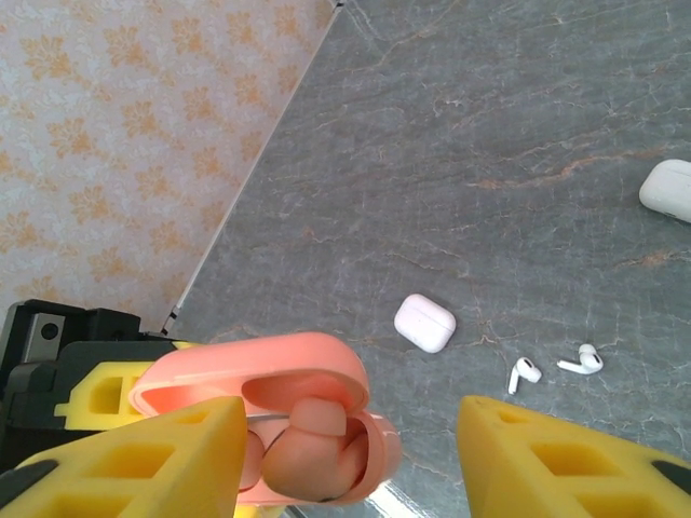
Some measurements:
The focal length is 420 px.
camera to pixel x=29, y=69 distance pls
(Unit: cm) Around 50.7 centimeters.
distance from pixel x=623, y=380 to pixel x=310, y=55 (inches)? Around 28.5 inches.
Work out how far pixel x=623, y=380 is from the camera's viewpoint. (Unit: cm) Around 32.4 centimeters.
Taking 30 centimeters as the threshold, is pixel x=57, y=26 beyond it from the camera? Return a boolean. True
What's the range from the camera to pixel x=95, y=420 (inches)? Around 4.8 inches.
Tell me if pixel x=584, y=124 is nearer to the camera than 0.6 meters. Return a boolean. True
